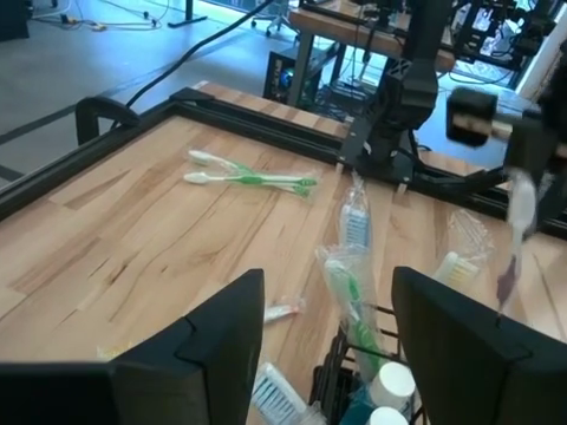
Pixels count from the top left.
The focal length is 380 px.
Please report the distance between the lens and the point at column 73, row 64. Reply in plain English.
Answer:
The distance from the camera to the point at column 73, row 64 is 117.2 in.
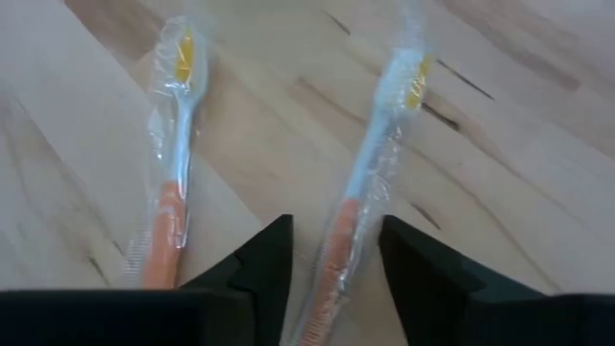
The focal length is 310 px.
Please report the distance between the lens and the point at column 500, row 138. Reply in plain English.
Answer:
The distance from the camera to the point at column 500, row 138 is 4.7 in.
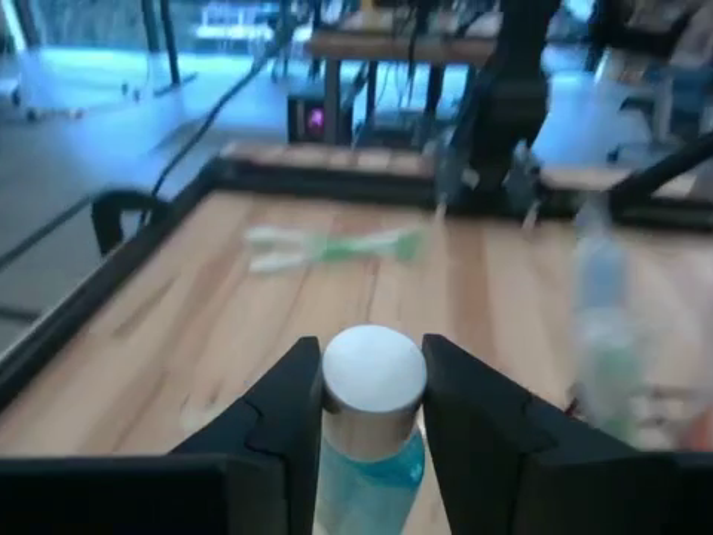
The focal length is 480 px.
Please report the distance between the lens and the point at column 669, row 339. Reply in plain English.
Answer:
The distance from the camera to the point at column 669, row 339 is 16.9 in.
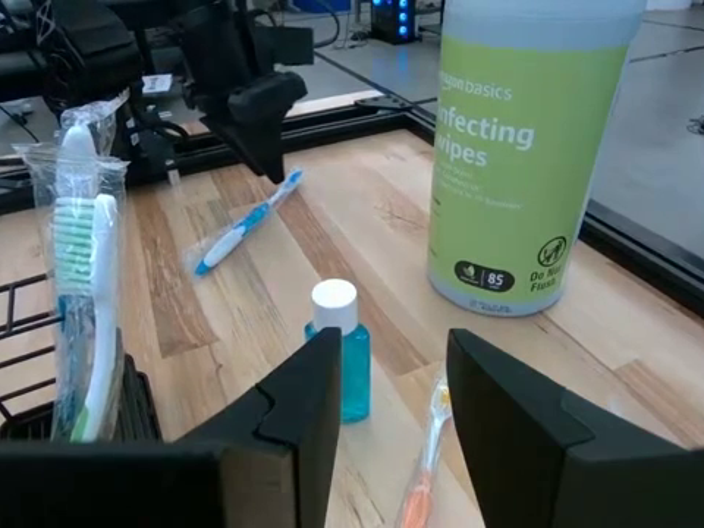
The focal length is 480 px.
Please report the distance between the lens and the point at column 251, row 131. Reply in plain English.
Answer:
The distance from the camera to the point at column 251, row 131 is 15.9 in.
